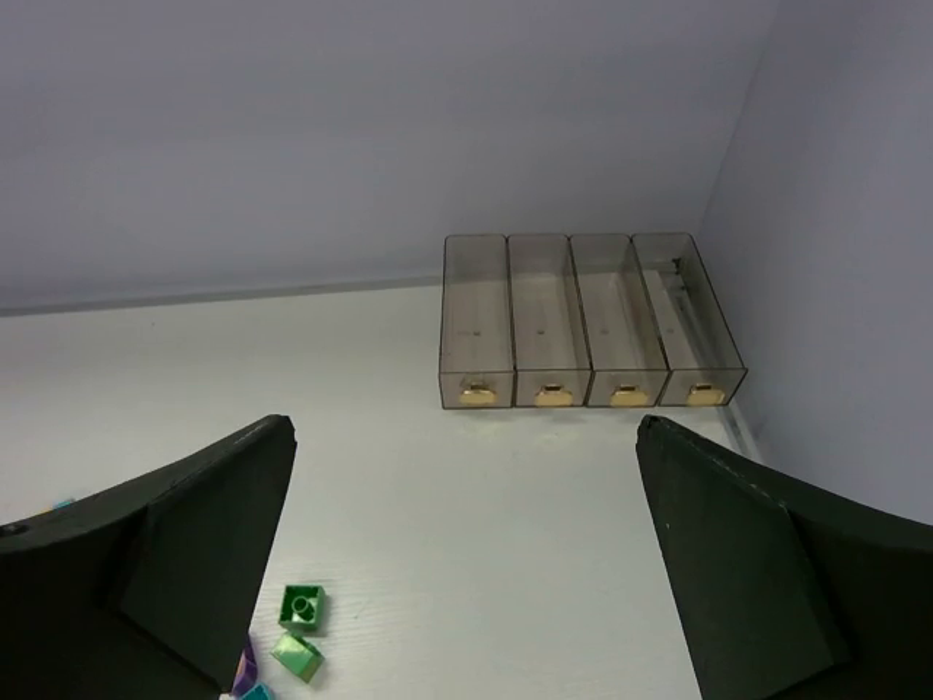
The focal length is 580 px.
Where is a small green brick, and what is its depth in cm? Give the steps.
Pixel: (293, 652)
Edges: (278, 641), (317, 670)
Apparent span = sqrt((317 - 278)^2 + (670 - 641)^2) = 49 px
Real span ≈ 3.9 cm
Distance = focal length * real span / apparent span = 580 * 3.9 / 49 = 46.2 cm
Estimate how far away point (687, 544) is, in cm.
11.4
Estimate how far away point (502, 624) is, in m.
0.49
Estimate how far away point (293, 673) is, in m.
0.46
